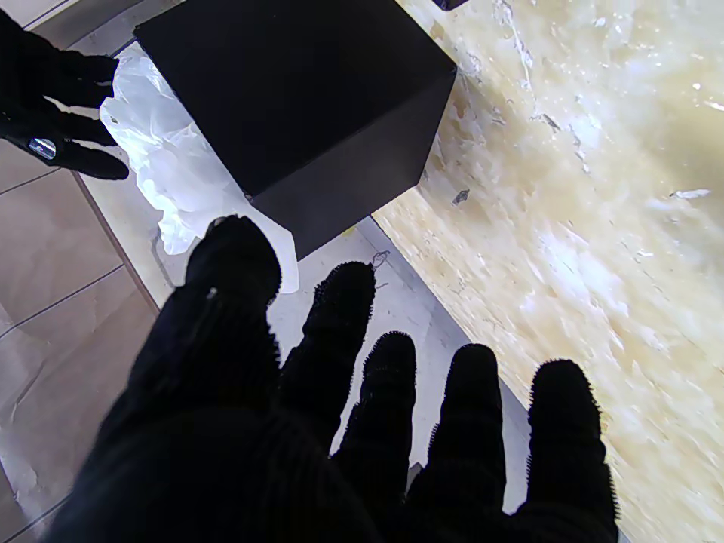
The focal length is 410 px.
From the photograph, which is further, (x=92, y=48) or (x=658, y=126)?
(x=92, y=48)

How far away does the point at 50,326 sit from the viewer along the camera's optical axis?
509mm

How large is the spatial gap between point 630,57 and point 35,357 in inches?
25.37

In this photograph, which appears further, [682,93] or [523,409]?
[523,409]

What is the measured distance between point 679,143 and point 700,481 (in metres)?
0.25

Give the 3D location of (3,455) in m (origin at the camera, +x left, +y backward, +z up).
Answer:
(0.421, -0.446, -0.216)

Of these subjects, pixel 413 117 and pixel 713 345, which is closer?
pixel 713 345

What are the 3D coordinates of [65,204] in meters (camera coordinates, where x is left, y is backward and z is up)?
(0.444, -0.585, 0.100)

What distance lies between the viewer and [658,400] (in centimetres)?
27.7

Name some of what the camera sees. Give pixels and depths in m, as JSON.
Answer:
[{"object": "box", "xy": [301, 99], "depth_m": 0.242}]

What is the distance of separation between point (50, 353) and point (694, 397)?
642 mm

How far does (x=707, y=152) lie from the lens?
6.43 inches

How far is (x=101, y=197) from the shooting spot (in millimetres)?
587

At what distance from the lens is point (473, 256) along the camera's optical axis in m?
0.38

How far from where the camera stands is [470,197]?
0.33 metres

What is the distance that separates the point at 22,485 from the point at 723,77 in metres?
0.66

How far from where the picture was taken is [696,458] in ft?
0.92

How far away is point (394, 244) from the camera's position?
1.841ft
